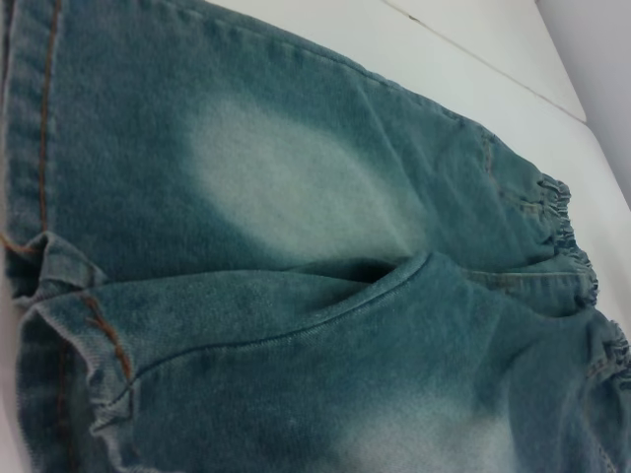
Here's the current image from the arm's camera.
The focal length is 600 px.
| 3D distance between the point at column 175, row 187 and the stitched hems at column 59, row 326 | 3.7 in. |
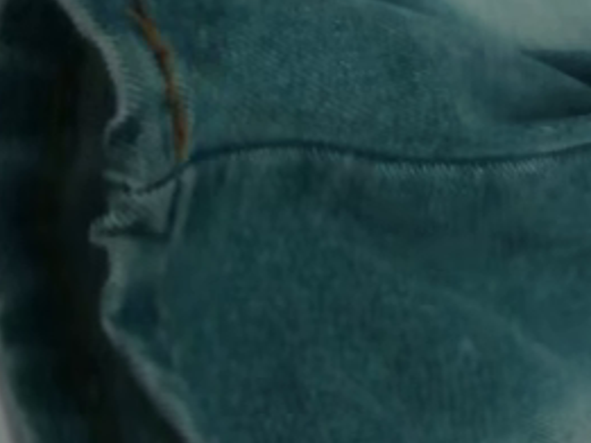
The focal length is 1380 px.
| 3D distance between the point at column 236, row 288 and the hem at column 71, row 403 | 1.4 in. |
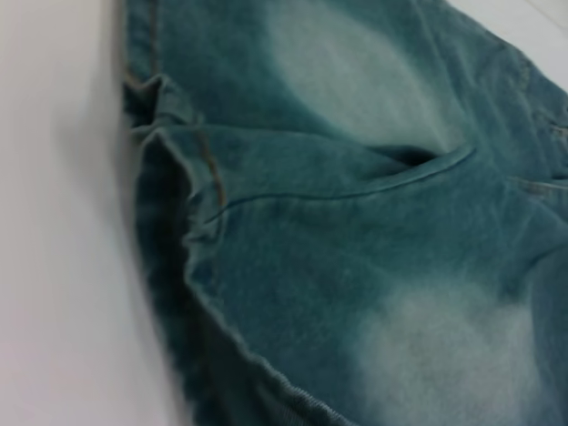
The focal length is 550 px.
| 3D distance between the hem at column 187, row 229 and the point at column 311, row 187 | 2.5 in. |
